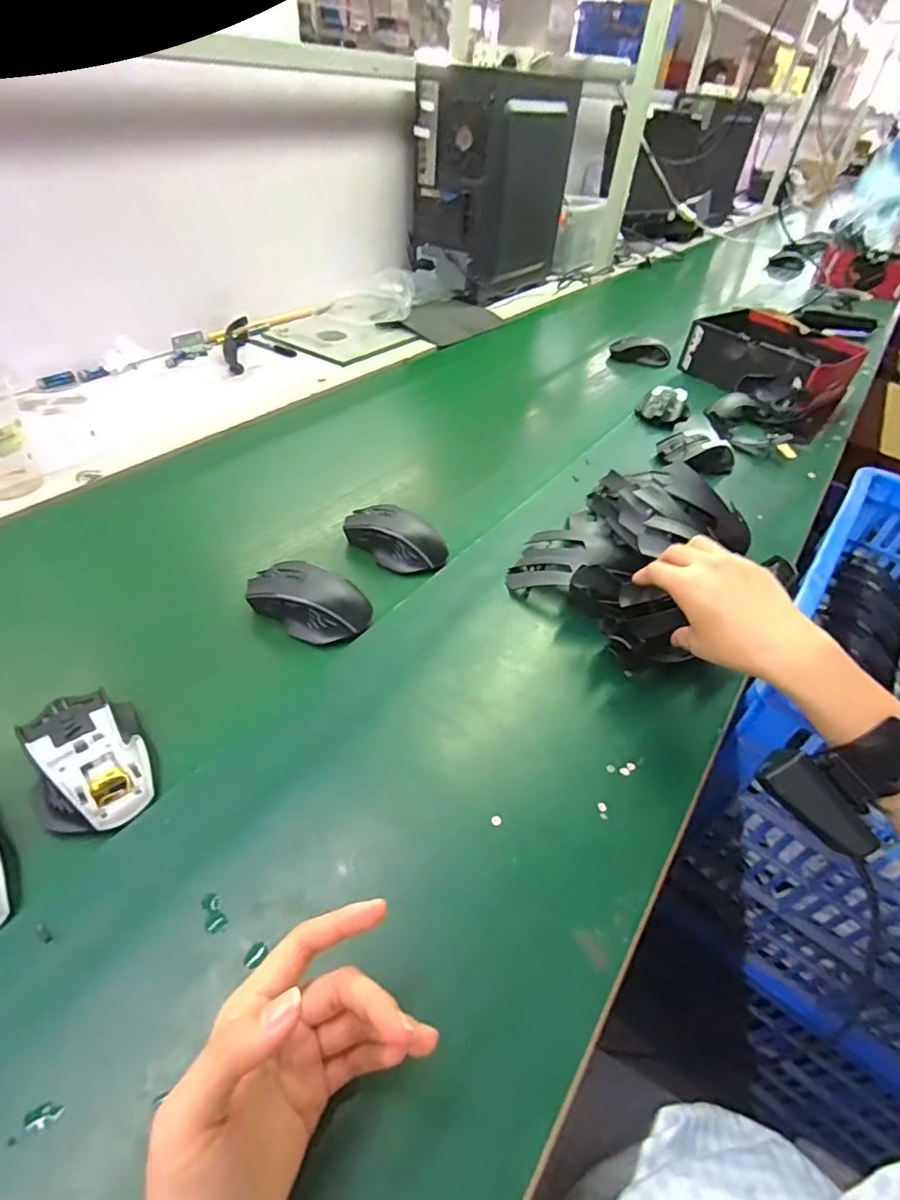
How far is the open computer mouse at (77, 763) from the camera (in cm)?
39.0
